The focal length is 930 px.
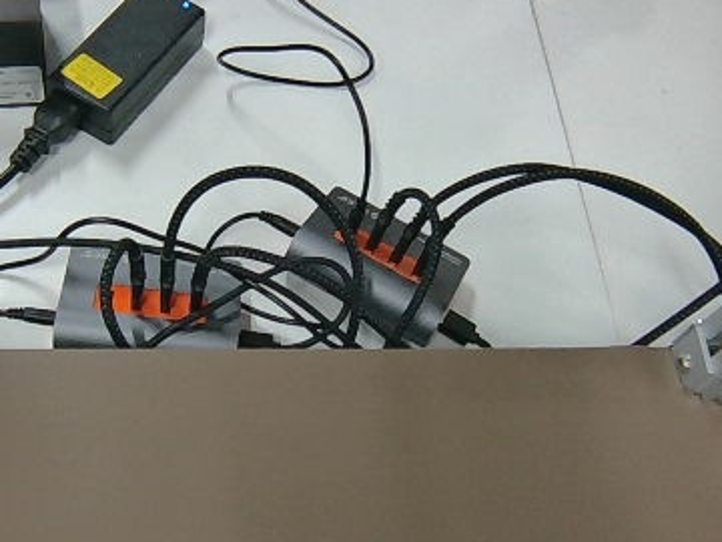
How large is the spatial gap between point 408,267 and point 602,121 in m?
0.198

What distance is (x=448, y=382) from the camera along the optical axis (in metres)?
0.414

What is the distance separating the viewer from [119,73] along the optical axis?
518 millimetres

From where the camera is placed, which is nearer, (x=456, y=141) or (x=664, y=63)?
(x=456, y=141)

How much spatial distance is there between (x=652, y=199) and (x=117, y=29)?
30.4cm

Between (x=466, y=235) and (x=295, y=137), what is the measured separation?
0.116 m

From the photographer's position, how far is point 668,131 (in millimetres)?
628

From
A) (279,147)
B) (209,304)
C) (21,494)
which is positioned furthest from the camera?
(279,147)

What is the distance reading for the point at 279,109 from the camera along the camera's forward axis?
568mm

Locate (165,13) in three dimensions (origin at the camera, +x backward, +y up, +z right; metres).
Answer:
(-0.548, 0.148, -0.113)

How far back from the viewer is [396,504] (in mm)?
381

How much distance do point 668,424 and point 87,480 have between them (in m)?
0.257

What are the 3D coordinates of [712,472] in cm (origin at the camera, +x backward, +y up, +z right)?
(-42.1, -9.0, 15.6)

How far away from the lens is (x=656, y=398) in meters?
0.433

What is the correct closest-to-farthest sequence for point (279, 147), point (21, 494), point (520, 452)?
point (21, 494) → point (520, 452) → point (279, 147)

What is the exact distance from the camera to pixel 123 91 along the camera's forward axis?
513mm

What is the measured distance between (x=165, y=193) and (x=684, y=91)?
35.7cm

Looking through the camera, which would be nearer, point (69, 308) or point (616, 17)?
point (69, 308)

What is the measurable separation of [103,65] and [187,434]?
0.240 m

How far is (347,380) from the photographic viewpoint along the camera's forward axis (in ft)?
1.329

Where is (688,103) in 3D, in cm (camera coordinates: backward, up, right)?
(-64.6, 10.9, 21.5)

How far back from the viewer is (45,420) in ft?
1.206
